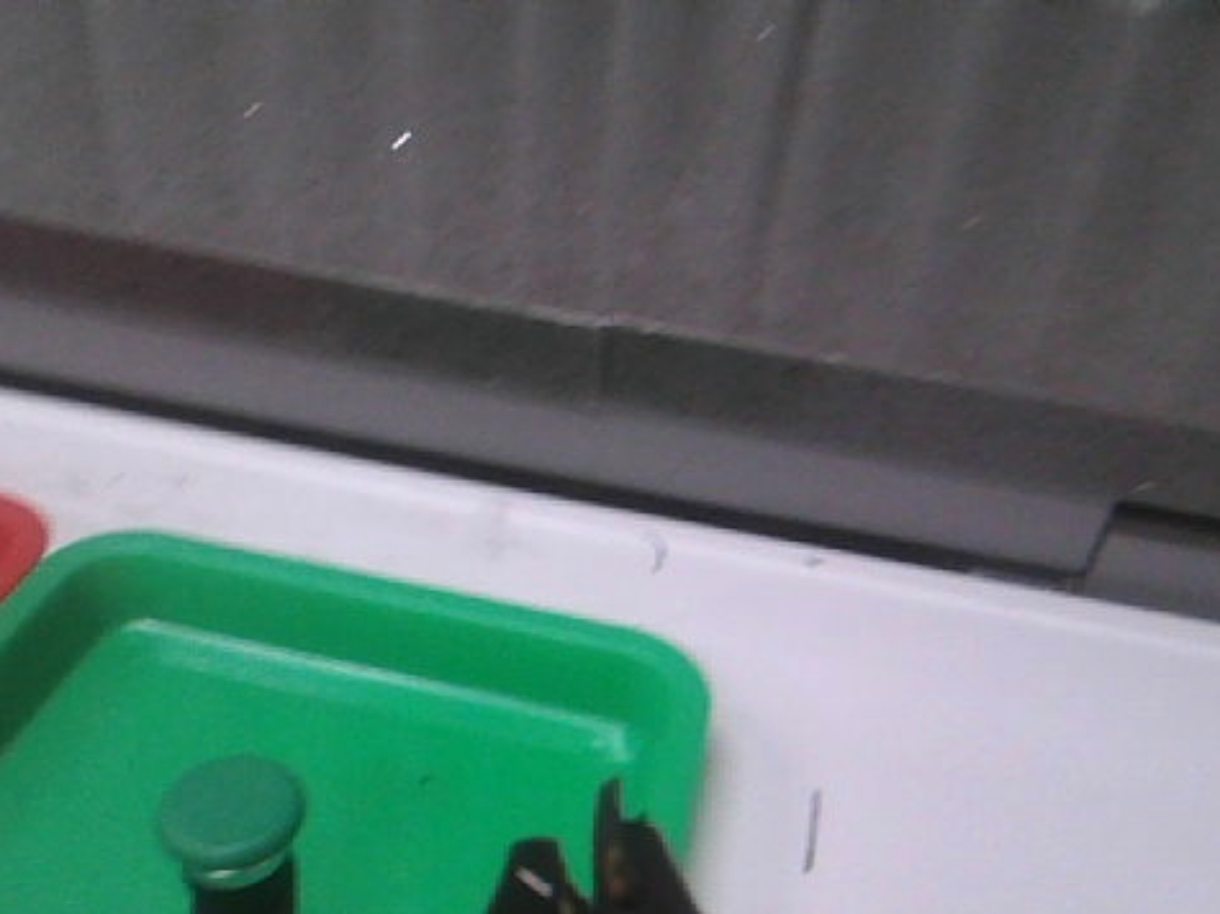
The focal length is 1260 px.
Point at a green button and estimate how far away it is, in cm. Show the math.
Position in the image: (232, 810)
Edges: (157, 825), (305, 804)
Size in the image = √((305 - 157)² + (825 - 804)²) = 149 px
Physical size ≈ 3.7 cm
Depth = focal length · physical size / size in the image = 1260 · 3.7 / 149 = 31.3 cm
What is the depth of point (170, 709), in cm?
46.3
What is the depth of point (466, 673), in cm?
47.6
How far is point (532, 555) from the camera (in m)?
0.553
